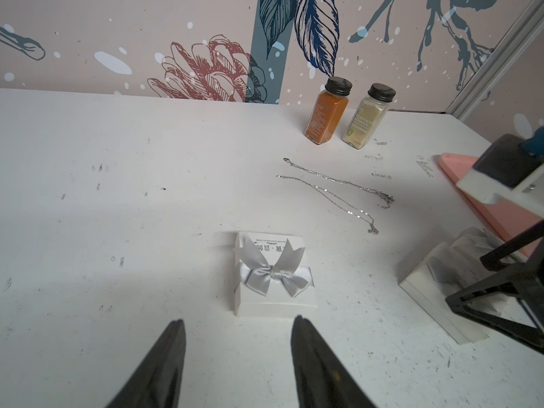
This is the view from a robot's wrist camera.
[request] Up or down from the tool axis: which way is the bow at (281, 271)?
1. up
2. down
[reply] 2
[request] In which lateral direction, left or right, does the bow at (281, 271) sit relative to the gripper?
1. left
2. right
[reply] 2
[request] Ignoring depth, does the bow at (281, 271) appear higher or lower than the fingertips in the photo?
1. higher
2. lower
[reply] 1
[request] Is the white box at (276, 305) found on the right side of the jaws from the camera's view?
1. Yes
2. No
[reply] 1
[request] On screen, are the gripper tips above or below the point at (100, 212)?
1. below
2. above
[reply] 1
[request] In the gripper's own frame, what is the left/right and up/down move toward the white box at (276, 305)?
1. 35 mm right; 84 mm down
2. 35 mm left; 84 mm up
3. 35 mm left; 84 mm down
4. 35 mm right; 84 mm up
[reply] 1
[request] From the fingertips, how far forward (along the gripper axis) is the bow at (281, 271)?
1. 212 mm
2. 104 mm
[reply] 2
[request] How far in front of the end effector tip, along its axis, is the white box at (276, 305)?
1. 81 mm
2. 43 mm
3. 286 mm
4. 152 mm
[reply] 1
